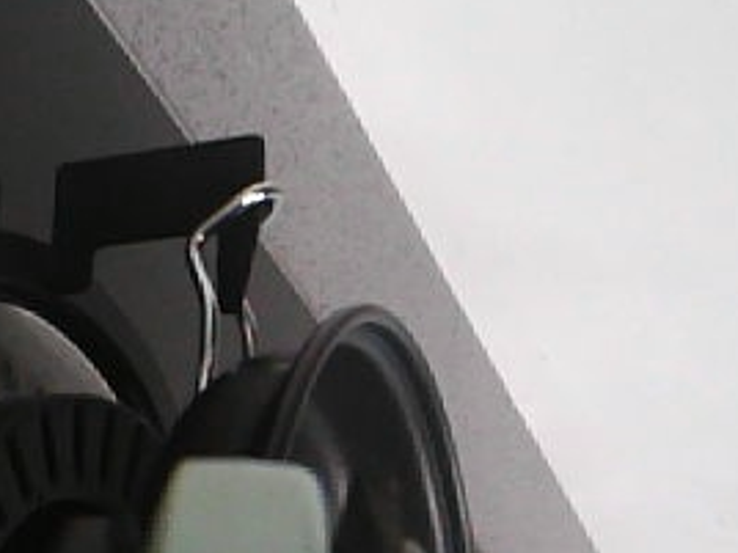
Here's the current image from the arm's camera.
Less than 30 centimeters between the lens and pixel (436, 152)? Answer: no
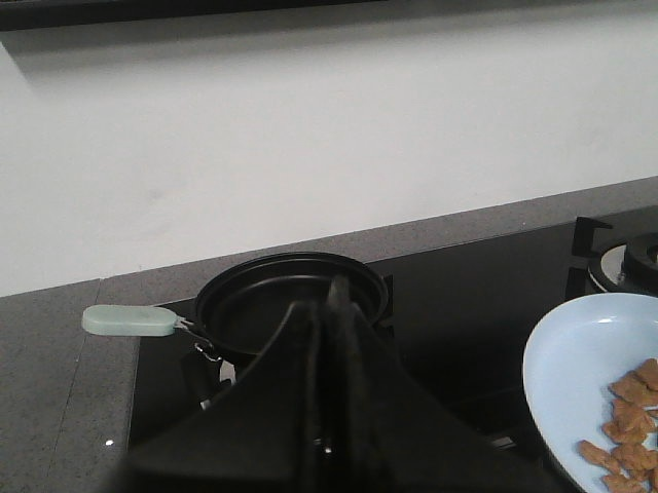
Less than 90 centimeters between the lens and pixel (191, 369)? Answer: yes
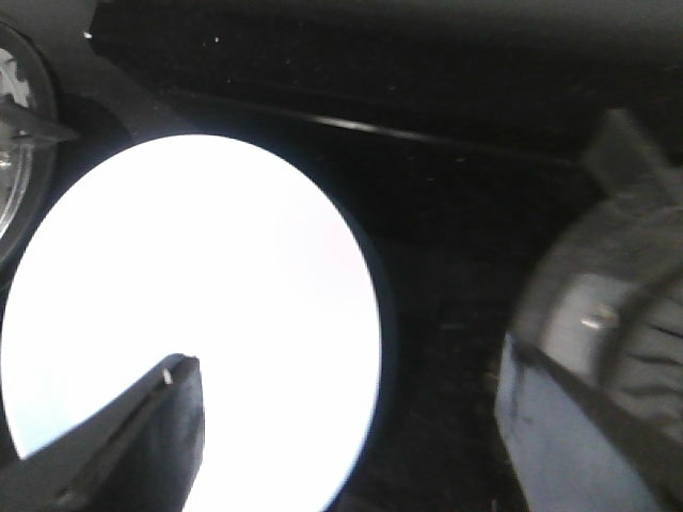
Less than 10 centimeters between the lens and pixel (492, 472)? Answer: no
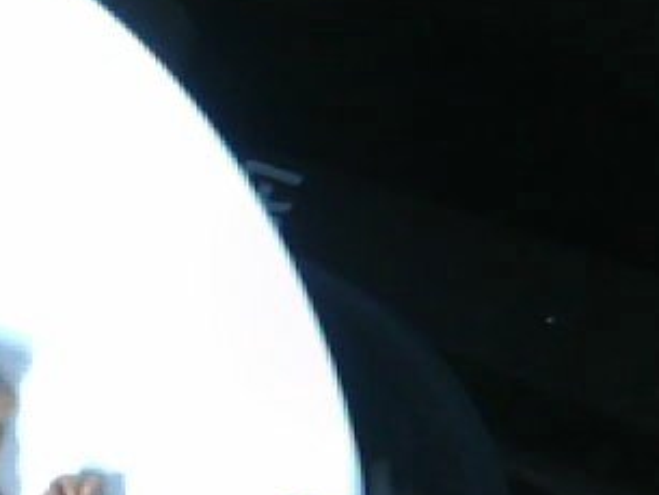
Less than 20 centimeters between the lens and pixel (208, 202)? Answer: yes
